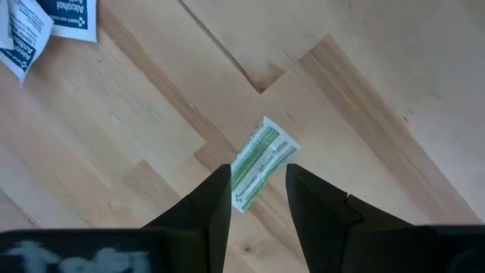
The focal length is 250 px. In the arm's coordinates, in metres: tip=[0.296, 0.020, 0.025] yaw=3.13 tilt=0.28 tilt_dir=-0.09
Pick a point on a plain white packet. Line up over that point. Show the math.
Plain white packet: pixel (31, 22)
Where the gripper would land: (275, 152)
Error right in the picture ≈ -0.137 m
Error up in the picture ≈ 0.068 m
Picture right, in the arm's axes = (cos(yaw), sin(yaw)) = (cos(3.13), sin(3.13)) = (-1.000, 0.012)
Picture up, in the arm's axes = (-sin(yaw), cos(yaw)) = (-0.012, -1.000)
Move = error right · picture right + error up · picture up = -0.137 · (-1.000, 0.012) + 0.068 · (-0.012, -1.000) = (0.136, -0.070) m
New position = tip + move = (0.296, 0.020) + (0.136, -0.070) = (0.432, -0.050) m
Length of the move = √(0.136² + (-0.070)²) = 0.153 m
Already lined up (within 0.02 m)? 0.153 ≥ 0.02, so no
